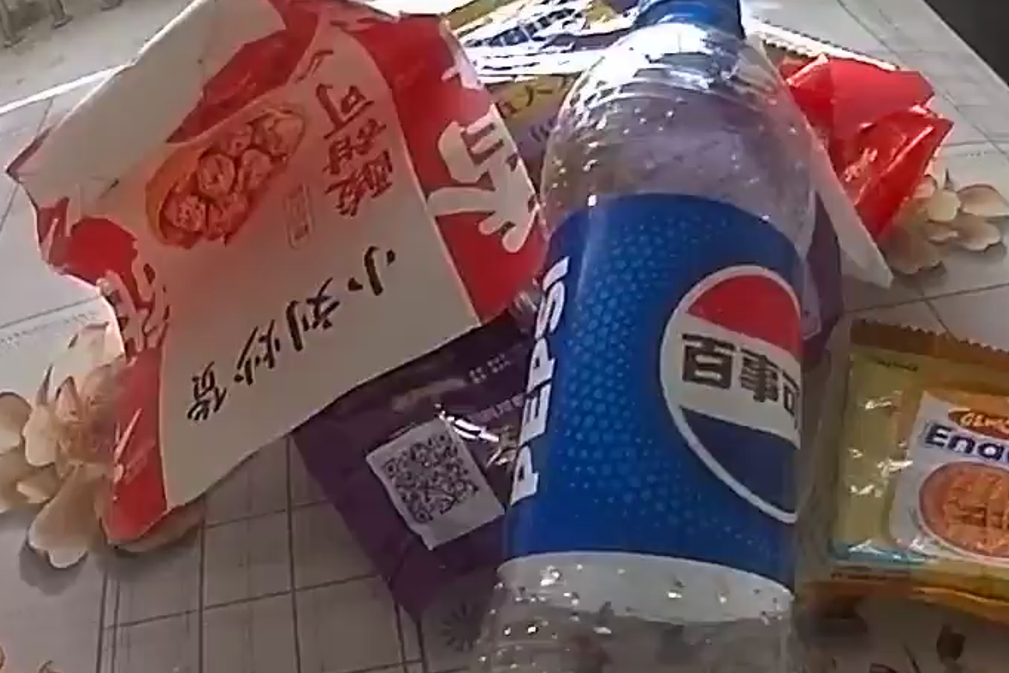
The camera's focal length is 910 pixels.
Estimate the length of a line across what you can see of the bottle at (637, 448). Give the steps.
Physical size ≈ 5.5 cm
Opposite edges: (523, 430), (796, 474)
Apparent size = sqrt((796 - 523)^2 + (474 - 430)^2) = 277 px
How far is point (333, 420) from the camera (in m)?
0.245
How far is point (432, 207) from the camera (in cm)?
25.5
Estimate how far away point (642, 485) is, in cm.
16.5
